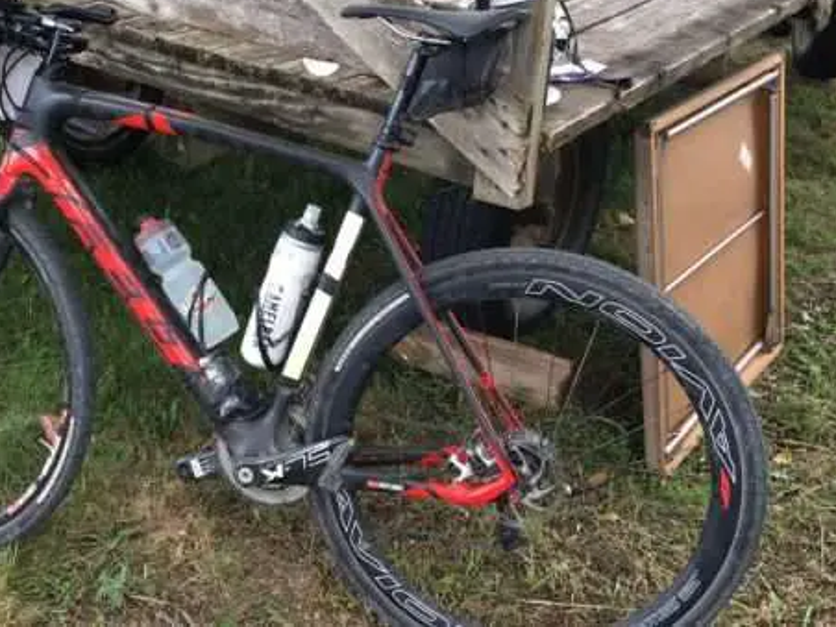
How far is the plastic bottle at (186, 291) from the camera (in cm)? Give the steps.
Endpoints: (143, 218), (225, 341)
Real size ≈ 37.1 cm
Size in the image = √((225 − 143)² + (341 − 218)²) = 148 px
Focal length ≈ 1050 px
Distance from the camera = focal length × real size / size in the image = 1050 × 37.1 / 148 = 263.2 cm
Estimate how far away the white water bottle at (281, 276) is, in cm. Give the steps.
Endpoints: (315, 204), (258, 368)
Real size ≈ 40.9 cm
Size in the image = √((315 − 258)² + (368 − 204)²) = 174 px
Distance from the camera = focal length × real size / size in the image = 1050 × 40.9 / 174 = 246.8 cm
